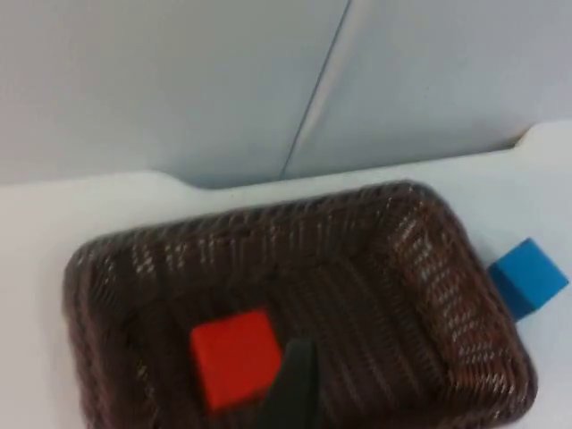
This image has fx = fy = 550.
[request] Calculate the distance from the spot at column 58, row 356 to the spot at column 260, row 245. I need it in centimeters.
[reply] ~16.0 cm
[request] Calculate the distance from the spot at column 355, row 283 to the spot at column 4, row 225. I need it in centimeters.
[reply] ~27.4 cm
[request] Calculate the distance from the spot at column 84, row 183 to the spot at column 98, row 254. I need it in centimeters.
[reply] ~12.2 cm
[request] Please report the distance between the lens and the spot at column 420, row 229. I need it in centimeters.
[reply] ~44.2 cm
[request] What's the depth of the spot at column 260, row 245 in this frame? I need it in centimeters.
[reply] ~40.6 cm
